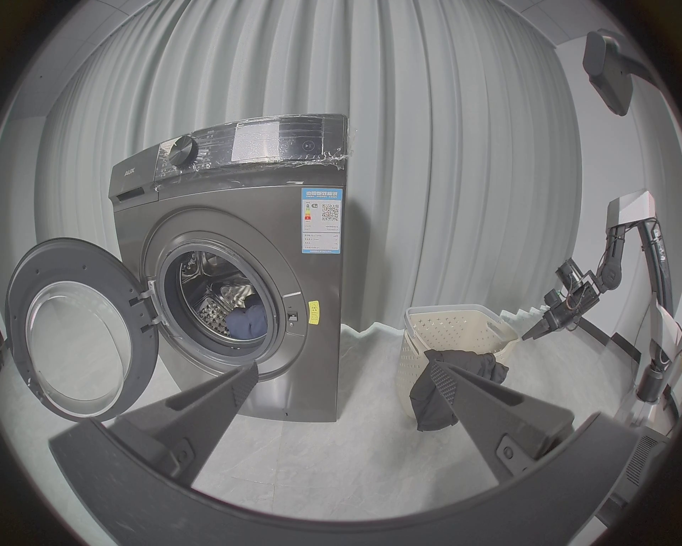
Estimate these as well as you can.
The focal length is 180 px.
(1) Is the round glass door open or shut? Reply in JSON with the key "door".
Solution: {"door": "open"}
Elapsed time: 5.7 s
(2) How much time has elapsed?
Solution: 5.7 seconds
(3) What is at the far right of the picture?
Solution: It is a robotic arm with a gripper.
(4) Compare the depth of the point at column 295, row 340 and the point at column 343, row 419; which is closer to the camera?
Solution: the point at column 295, row 340
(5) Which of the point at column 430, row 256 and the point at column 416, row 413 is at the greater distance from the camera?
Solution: the point at column 430, row 256
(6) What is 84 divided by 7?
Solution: 84 divided by 7 is 12.
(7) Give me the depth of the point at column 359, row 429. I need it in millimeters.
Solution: 521 mm
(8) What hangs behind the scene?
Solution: A pale, pleated curtain hangs across the background.
